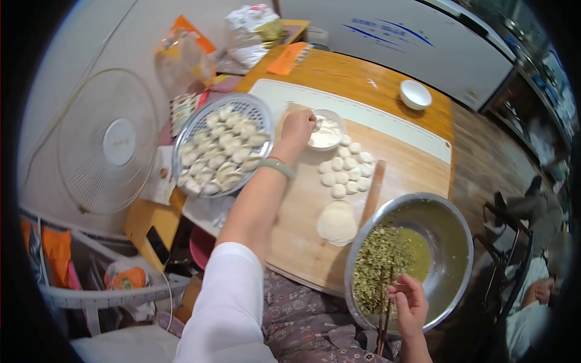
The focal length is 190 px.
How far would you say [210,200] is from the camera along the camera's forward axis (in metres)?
0.522

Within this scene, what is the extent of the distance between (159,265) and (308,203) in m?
0.689

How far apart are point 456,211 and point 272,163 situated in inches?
17.35

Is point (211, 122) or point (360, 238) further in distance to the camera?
point (211, 122)

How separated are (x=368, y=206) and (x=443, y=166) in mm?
322

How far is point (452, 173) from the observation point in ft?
1.637

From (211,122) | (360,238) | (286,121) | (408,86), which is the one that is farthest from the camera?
(408,86)

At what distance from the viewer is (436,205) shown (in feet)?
1.145

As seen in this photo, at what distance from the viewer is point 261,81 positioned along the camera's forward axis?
0.673 m

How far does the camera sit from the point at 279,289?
1.385 feet

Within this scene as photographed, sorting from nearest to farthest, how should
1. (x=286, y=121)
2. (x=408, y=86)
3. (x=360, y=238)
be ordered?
(x=360, y=238) → (x=286, y=121) → (x=408, y=86)

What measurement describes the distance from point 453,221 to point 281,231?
44.8 cm

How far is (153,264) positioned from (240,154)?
67.6cm

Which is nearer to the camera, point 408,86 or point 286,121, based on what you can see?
point 286,121

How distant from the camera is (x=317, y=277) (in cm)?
42.5

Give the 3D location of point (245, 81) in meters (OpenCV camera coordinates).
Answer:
(-0.245, -0.417, 0.704)

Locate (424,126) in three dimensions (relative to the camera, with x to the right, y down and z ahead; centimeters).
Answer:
(45.6, -19.2, 56.3)

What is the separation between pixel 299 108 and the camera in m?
0.600

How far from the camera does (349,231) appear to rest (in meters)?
0.455

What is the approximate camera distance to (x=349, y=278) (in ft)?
1.068

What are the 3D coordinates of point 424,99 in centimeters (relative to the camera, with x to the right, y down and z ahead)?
(50.0, -32.1, 59.2)

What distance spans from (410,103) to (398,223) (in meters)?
0.417

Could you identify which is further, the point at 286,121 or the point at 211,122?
the point at 211,122
